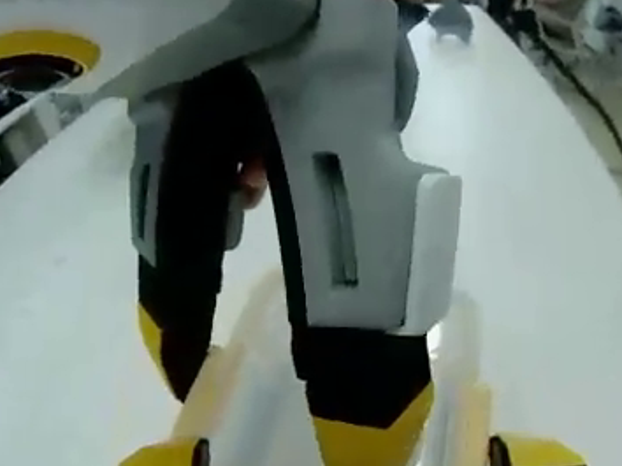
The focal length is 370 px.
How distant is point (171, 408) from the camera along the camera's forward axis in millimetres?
209

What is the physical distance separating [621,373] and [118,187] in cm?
57.0

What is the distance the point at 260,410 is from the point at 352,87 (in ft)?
0.63

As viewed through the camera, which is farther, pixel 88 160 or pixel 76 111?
pixel 76 111

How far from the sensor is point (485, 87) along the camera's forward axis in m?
0.52

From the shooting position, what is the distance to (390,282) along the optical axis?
6.7 cm

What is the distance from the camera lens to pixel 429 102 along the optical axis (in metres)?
0.49

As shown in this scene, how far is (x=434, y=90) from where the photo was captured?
1.719 ft

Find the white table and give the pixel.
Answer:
(6, 371)

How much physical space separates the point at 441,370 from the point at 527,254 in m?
0.12

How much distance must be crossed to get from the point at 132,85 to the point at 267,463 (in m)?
0.19

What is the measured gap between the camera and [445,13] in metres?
0.78

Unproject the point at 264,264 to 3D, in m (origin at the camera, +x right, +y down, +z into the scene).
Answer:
(-0.037, 0.025, 0.294)

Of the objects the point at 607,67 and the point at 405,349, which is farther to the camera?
the point at 607,67

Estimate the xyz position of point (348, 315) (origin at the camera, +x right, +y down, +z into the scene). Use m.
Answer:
(0.007, 0.016, 0.072)

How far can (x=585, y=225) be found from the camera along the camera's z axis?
261mm

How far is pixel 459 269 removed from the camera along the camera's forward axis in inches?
10.01

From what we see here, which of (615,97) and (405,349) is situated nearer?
(405,349)
